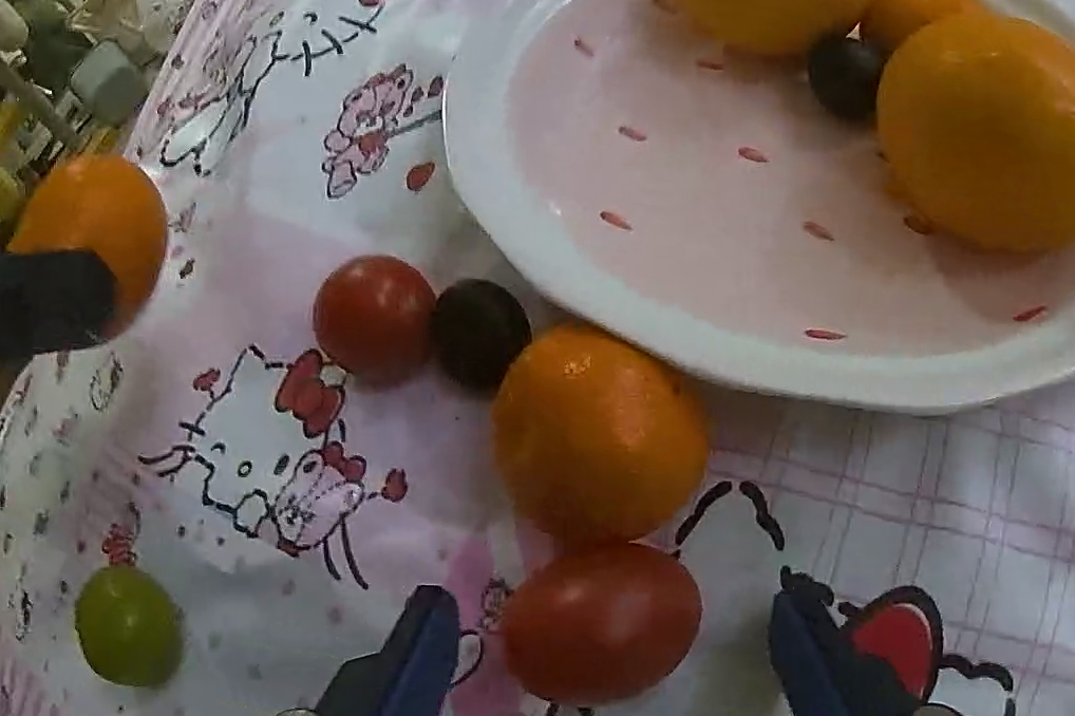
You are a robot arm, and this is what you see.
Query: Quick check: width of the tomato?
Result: 37 millimetres, roughly.
